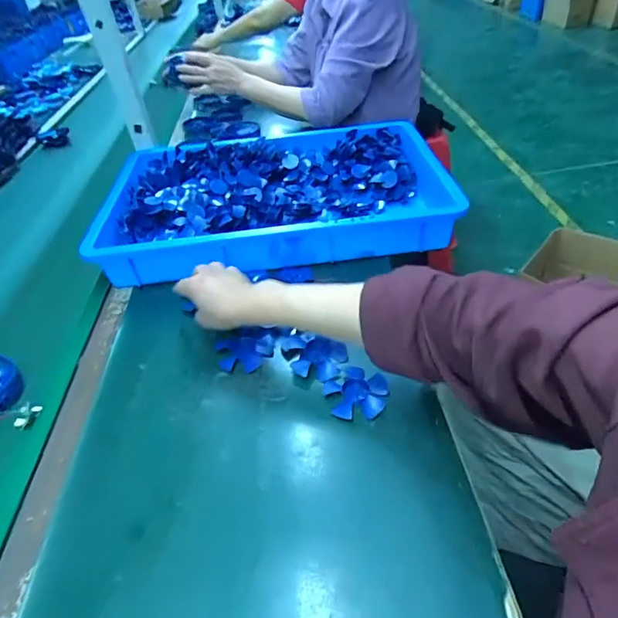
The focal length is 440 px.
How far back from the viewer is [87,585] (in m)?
0.378

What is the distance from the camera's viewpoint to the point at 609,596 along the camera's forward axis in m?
0.213

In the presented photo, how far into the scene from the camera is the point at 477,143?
2577 mm

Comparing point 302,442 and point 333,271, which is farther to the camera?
point 333,271

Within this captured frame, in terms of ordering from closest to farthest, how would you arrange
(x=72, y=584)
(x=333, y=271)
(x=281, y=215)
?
(x=72, y=584)
(x=333, y=271)
(x=281, y=215)

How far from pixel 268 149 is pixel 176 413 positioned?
555 mm

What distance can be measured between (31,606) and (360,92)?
1.121 meters

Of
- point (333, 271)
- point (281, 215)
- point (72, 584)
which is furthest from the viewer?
point (281, 215)

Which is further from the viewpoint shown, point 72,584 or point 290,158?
point 290,158

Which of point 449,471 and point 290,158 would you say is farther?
point 290,158

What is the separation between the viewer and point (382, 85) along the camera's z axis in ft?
3.636

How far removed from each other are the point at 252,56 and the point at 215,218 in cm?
171.3

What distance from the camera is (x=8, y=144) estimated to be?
3.684ft

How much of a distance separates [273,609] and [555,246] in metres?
1.321

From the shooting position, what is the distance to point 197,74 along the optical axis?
3.572ft

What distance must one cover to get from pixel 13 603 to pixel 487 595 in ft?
1.278

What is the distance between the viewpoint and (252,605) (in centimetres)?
35.2

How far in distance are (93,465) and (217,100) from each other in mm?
1108

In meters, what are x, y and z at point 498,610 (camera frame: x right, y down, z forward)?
(0.144, 0.230, 0.337)

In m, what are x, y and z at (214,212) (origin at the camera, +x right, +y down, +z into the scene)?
(-0.157, -0.159, 0.733)

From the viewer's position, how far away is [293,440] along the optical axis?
466 millimetres

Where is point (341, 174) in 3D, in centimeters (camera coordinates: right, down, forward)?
(6.3, -25.9, 85.0)

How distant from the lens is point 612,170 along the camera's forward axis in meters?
2.079
